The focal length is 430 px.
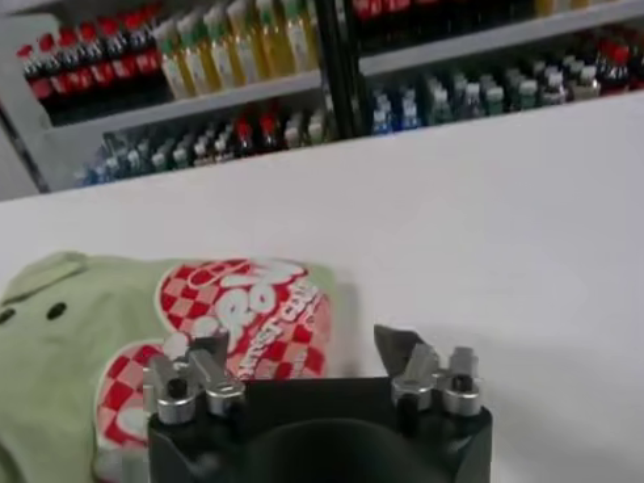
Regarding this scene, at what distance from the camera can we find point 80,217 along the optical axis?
517mm

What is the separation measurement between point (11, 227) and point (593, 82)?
128.9cm

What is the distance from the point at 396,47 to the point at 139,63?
2.294 ft

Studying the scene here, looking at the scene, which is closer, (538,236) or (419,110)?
(538,236)

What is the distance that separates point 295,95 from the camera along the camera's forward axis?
1367mm

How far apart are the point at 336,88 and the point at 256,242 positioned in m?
0.779

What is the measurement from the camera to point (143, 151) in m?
1.353

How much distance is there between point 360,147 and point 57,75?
1140 mm

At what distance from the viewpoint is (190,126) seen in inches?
58.41

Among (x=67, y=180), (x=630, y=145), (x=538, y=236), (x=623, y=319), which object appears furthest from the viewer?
(x=67, y=180)

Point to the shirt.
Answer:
(67,355)

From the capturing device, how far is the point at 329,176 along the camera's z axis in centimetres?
46.2

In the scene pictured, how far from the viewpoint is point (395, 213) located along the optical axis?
15.01 inches

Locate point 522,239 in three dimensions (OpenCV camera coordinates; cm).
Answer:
(14.3, -0.1, 31.9)

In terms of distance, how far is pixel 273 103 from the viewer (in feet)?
4.482

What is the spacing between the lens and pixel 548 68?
3.890 feet

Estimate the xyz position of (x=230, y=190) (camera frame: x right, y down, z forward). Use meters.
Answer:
(-0.104, -0.057, 0.485)

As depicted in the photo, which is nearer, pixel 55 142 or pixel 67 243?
pixel 67 243
